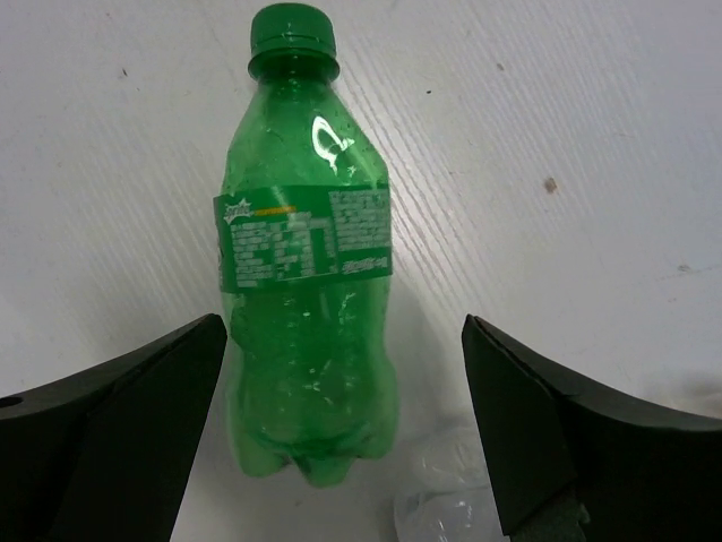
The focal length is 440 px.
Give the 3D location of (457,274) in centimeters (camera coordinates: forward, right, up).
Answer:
(19.5, 4.2, -0.2)

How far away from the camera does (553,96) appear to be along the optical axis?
19.2cm

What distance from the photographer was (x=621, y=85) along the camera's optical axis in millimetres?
194

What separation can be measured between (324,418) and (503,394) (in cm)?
5.8

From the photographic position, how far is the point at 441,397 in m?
0.198

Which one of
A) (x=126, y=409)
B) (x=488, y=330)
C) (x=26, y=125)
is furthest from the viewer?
(x=26, y=125)

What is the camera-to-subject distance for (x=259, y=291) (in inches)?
5.30

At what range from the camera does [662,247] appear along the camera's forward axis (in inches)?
7.83

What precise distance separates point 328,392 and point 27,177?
15.6 centimetres

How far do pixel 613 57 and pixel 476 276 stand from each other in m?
0.113

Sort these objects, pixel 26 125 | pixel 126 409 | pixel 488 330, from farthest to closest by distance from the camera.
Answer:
1. pixel 26 125
2. pixel 488 330
3. pixel 126 409

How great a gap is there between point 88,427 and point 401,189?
14.6cm

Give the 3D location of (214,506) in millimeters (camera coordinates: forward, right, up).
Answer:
(195, -66, -105)

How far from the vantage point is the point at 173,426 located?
11.1cm

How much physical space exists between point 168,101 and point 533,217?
0.164m

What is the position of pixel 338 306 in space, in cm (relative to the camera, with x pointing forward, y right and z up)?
(14.1, -0.7, -1.1)

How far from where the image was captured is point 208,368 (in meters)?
0.137

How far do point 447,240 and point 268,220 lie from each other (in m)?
0.089

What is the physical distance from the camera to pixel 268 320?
0.446ft

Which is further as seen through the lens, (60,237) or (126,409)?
(60,237)

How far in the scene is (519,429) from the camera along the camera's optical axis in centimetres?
9.8

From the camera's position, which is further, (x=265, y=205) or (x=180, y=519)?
(x=180, y=519)

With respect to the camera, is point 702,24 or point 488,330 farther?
point 702,24
